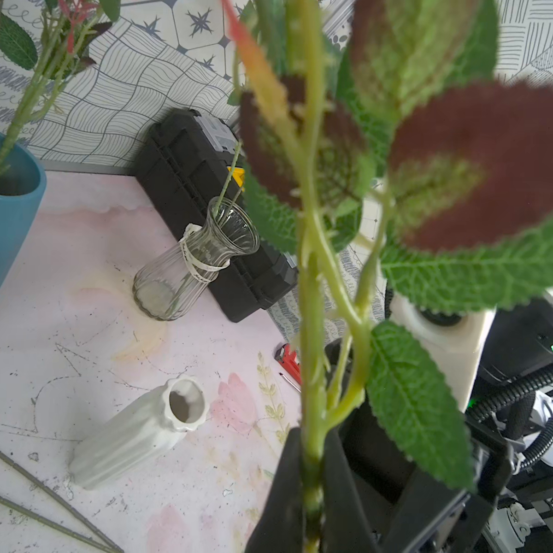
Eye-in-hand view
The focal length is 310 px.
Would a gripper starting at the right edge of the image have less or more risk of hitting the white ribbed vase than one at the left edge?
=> less
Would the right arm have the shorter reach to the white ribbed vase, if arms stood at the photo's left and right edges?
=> no
